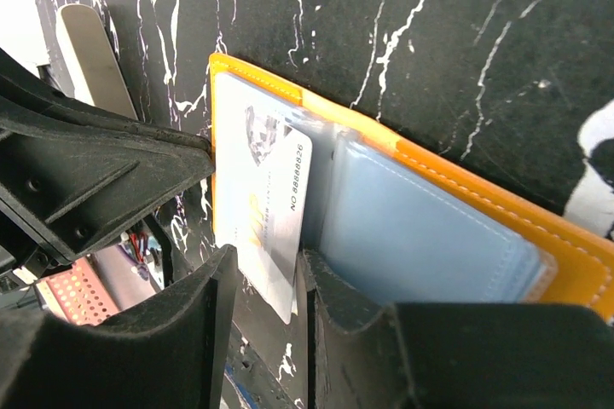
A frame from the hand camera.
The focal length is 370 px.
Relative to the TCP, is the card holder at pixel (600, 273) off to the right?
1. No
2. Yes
2. Yes
